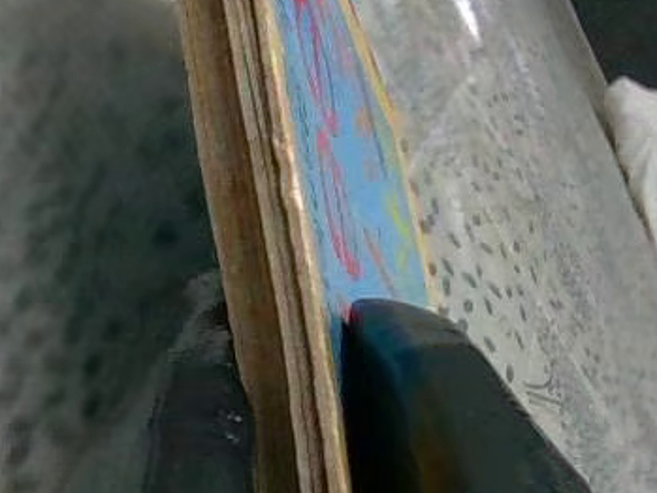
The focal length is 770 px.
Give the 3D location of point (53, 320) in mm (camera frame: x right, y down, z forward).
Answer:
(-39, 11, 105)

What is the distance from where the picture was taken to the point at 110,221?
122 millimetres

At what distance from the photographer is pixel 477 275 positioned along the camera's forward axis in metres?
0.28

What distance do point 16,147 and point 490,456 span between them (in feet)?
0.28

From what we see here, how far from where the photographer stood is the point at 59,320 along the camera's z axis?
0.348 feet

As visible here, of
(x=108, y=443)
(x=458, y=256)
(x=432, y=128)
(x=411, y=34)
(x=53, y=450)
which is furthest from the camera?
(x=411, y=34)

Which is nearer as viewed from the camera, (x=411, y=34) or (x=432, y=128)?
(x=432, y=128)

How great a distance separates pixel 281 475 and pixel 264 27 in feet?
0.14

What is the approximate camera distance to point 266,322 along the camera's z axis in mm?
71

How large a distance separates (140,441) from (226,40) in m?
0.04

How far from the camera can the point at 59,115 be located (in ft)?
0.41

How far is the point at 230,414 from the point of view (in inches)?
2.62

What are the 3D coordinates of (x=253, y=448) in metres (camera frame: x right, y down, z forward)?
(-0.007, 0.018, 0.068)

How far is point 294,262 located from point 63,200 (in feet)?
0.20

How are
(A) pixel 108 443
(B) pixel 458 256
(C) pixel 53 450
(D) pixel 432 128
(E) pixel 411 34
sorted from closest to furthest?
(A) pixel 108 443
(C) pixel 53 450
(B) pixel 458 256
(D) pixel 432 128
(E) pixel 411 34

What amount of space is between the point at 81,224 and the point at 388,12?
0.29 m

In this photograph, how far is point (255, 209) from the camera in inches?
2.94

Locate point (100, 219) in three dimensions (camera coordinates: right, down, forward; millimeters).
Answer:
(-37, -4, 121)

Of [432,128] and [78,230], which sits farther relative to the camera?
[432,128]

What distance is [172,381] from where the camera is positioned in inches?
2.78

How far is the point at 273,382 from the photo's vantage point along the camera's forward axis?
0.233ft
